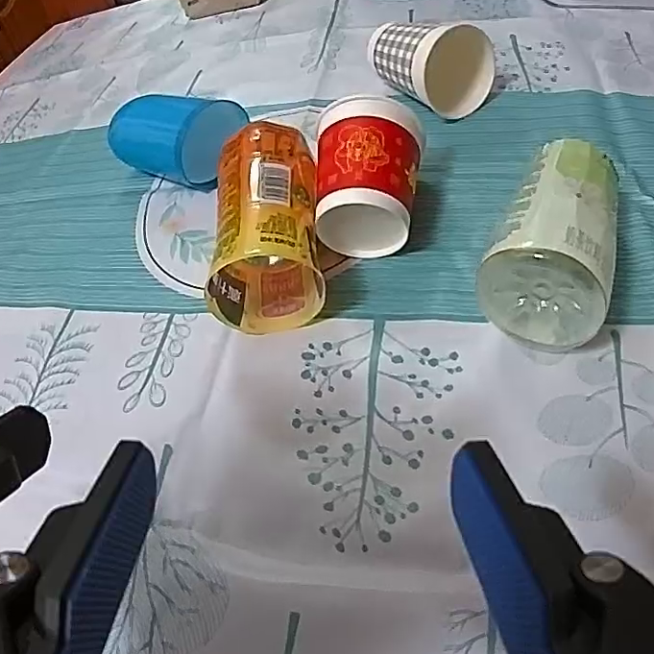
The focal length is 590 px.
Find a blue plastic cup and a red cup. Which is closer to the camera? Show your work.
Blue plastic cup: pixel (164, 136), depth ≈ 39.6 cm
Red cup: pixel (367, 136), depth ≈ 32.5 cm
Comparison: 32.5 < 39.6
Closer to the camera: red cup
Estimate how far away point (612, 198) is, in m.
0.274
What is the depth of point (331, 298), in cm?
33.5
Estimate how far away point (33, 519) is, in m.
0.281
